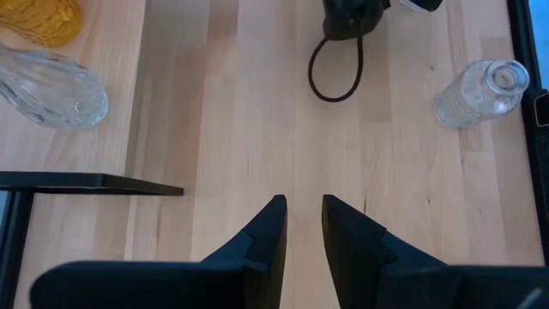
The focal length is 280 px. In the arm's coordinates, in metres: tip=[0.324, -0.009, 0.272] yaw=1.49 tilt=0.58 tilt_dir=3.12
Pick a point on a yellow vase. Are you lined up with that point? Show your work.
Yellow vase: pixel (45, 21)
Where the gripper would land: (292, 217)
Offset right in the image ≈ -0.223 m
Offset up in the image ≈ 0.170 m
Image right, in the arm's axes = (cos(yaw), sin(yaw)) = (cos(1.49), sin(1.49)) = (0.081, 0.997)
Image up, in the arm's axes = (-sin(yaw), cos(yaw)) = (-0.997, 0.081)
Move = offset right × image right + offset up × image up = -0.223 × (0.081, 0.997) + 0.170 × (-0.997, 0.081) = (-0.188, -0.209) m
Target = tip + move = (0.324, -0.009) + (-0.188, -0.209) = (0.136, -0.218) m
Length of the move = √((-0.188)² + (-0.209)²) = 0.281 m
Lined up (within 0.02 m)? 0.281 ≥ 0.02, so no
